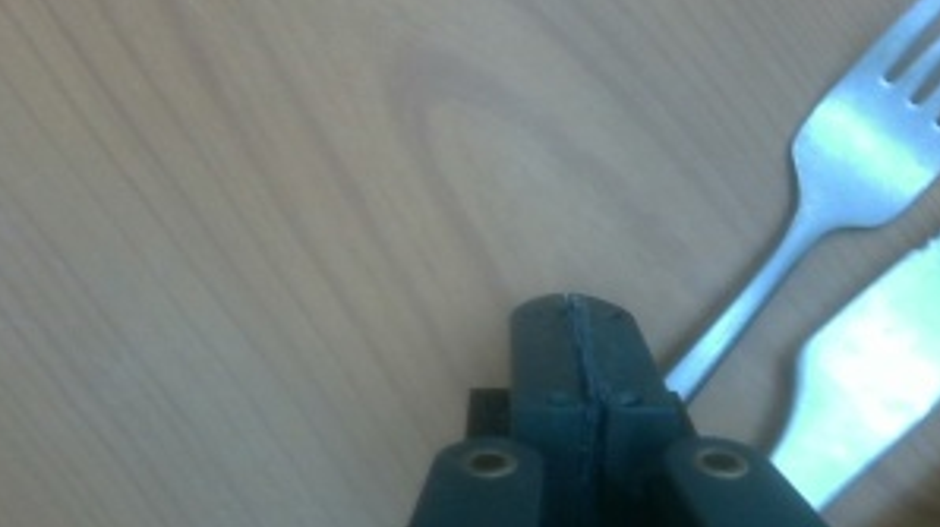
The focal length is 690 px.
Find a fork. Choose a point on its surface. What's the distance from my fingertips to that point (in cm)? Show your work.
Where the fingertips would meet: at (557, 343), depth ~ 11.2 cm
Fork: at (916, 102), depth ~ 12.3 cm
Forward = object depth - fingertip depth = 12.3 - 11.2 = 1.1 cm
Right of the fingertips ~ 6.6 cm
Down from the fingertips ~ -4.3 cm
Total distance = sqrt(forward**2 + right**2 + down**2) = sqrt(1.1**2 + 6.6**2 + (-4.3)**2) = 8.0 cm
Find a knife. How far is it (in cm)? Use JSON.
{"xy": [919, 326], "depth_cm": 11.2}
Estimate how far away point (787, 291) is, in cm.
11.9
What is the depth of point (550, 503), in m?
0.076
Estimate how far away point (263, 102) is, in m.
0.120
